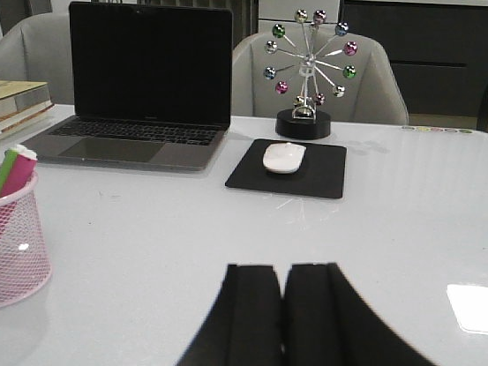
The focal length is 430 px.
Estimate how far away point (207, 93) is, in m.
0.808
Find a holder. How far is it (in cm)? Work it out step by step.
Position in the image: (24, 269)
Edges: (23, 188), (23, 298)
Size in pixels = 298 − 188 = 110 px
True size ≈ 9.9 cm
Depth = focal length × true size / size in pixels = 430 × 9.9 / 110 = 38.7 cm
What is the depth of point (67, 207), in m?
0.531
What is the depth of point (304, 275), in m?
0.109
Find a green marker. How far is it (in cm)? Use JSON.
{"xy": [11, 153], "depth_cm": 38.4}
